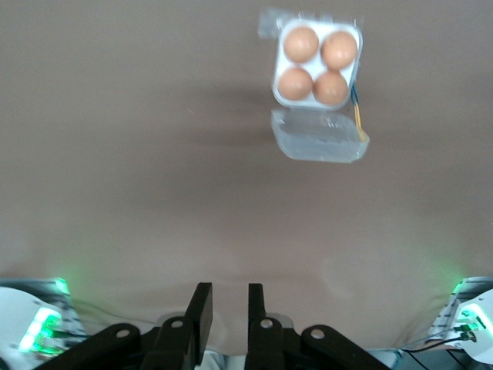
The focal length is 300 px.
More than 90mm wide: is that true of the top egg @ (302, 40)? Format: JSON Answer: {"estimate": false}
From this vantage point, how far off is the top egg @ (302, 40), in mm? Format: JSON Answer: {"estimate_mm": 352}
